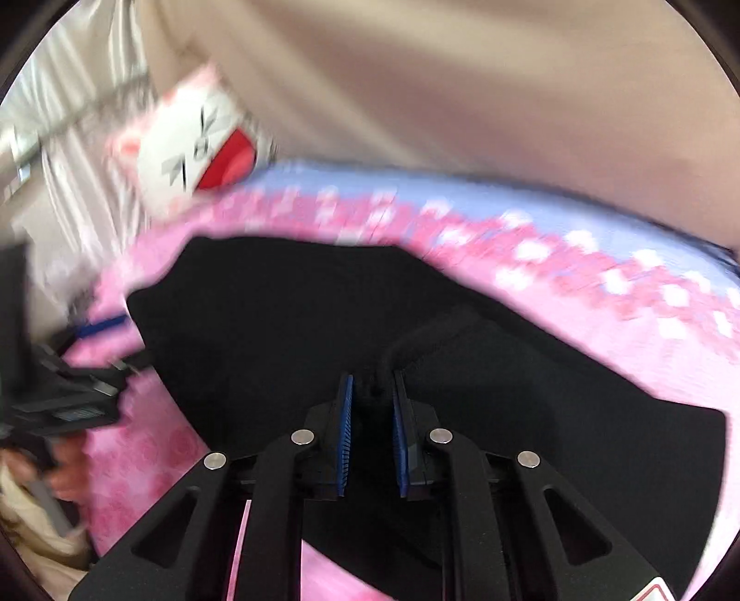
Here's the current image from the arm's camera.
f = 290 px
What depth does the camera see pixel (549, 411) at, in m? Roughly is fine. roughly 0.15 meters
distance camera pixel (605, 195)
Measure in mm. roughly 273 millimeters
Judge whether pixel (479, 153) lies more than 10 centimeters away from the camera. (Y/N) Y
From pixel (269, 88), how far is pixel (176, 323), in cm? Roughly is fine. roughly 46 centimeters
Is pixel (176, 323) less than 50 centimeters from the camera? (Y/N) Y
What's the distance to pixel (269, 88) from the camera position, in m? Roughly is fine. roughly 0.40 meters
